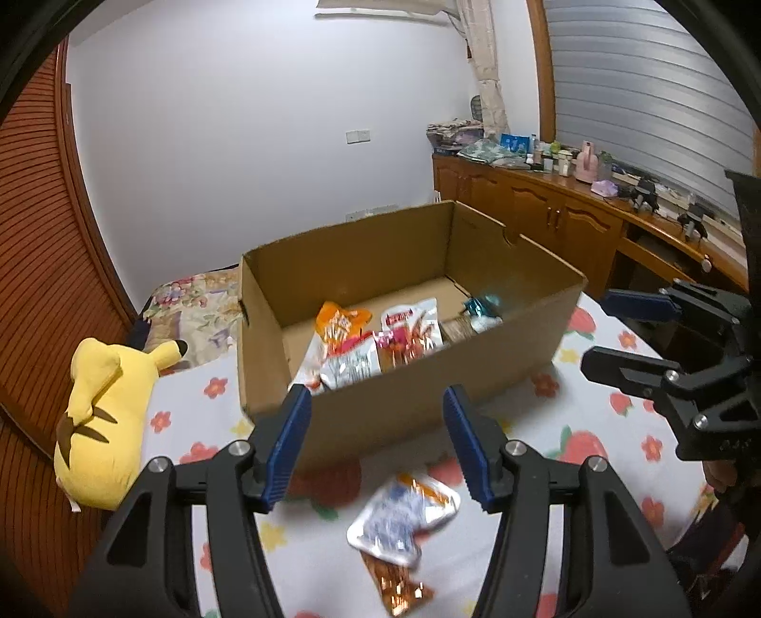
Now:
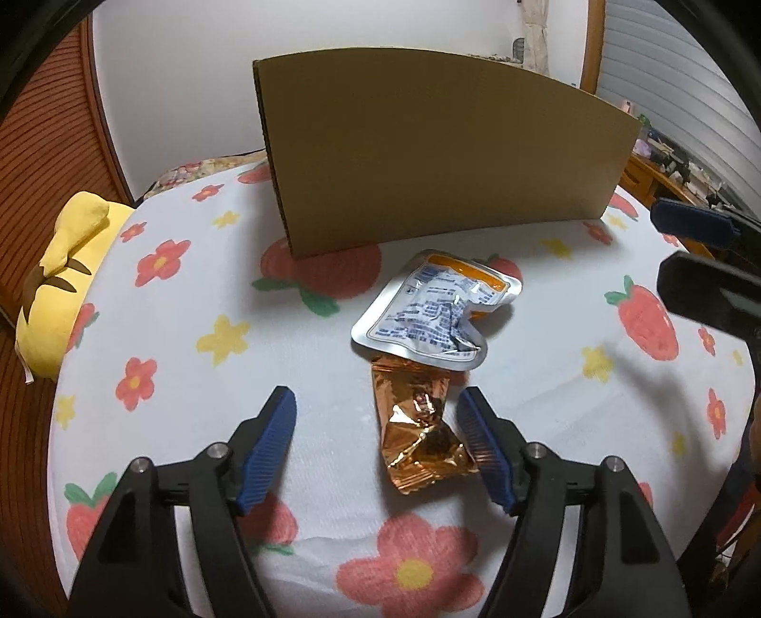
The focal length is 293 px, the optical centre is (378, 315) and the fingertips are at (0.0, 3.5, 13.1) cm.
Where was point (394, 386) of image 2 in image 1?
[378, 566]
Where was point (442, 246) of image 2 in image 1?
[406, 455]
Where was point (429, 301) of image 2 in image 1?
[392, 520]
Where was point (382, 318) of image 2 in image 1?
[366, 527]
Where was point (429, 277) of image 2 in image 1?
[396, 497]
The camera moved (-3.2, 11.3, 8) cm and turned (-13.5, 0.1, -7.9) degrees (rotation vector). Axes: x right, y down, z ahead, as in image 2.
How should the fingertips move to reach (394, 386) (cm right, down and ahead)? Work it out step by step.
Match in image 1: (378, 566)
Lens distortion: too large to triangulate
Depth by eye ≈ 11.7 cm
Right of the camera = (x − centre x) × depth ÷ focal length = (394 − 378) × 11.7 ÷ 293 = 0.6 cm
Down from the camera = (y − centre y) × depth ÷ focal length = (386 − 315) × 11.7 ÷ 293 = 2.8 cm
From the fingertips = (right, down, depth) − fingertips = (0.6, 2.8, 11.7) − (0.0, 3.5, 13.1) = (0.6, -0.7, -1.4) cm
Would the fingertips close on that exact spot? yes
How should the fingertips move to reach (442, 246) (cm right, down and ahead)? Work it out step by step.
Match in image 1: (406, 455)
Lens distortion: too large to triangulate
Depth by eye ≈ 18.6 cm
Right of the camera ≈ 4.2 cm
Down from the camera ≈ -4.5 cm
From the fingertips = (right, down, depth) − fingertips = (4.2, -4.5, 18.6) − (0.0, 3.5, 13.1) = (4.2, -8.0, 5.5) cm
Would the fingertips close on that exact spot? no
